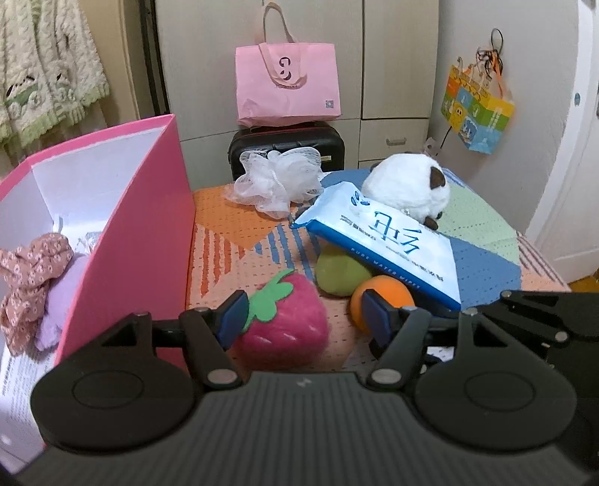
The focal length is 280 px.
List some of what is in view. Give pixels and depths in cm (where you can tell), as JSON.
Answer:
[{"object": "pink box", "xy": [150, 232], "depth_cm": 14.6}, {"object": "colourful paper bag", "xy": [476, 108], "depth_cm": 66.5}, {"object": "white mesh bath pouf", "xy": [279, 180]}, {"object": "pink felt strawberry", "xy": [286, 323], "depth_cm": 14.8}, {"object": "green soft toy", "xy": [339, 275], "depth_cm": 18.7}, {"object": "pink tote bag", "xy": [286, 84], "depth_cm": 76.2}]

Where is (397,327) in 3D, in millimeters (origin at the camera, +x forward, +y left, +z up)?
(98, -36, -37)

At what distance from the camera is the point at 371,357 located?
16.4 cm

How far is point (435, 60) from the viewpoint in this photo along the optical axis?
90.0 cm

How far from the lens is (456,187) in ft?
1.080

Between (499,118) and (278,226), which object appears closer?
(278,226)

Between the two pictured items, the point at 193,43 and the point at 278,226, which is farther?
the point at 193,43

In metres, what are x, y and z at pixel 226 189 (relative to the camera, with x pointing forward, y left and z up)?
(0.289, 0.080, 0.044)

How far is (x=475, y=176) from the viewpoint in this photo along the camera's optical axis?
2.869 feet

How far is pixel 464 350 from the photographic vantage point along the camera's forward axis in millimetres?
63

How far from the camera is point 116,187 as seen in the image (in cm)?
24.9

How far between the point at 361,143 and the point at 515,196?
639 millimetres

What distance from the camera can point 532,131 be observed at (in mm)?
553

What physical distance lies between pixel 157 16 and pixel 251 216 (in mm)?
855

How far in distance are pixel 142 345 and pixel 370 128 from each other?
112.7cm

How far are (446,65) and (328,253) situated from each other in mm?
1111

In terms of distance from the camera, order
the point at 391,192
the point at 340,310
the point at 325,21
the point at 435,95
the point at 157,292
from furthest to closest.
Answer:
the point at 435,95 → the point at 325,21 → the point at 391,192 → the point at 340,310 → the point at 157,292

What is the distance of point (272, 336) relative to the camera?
0.144 meters
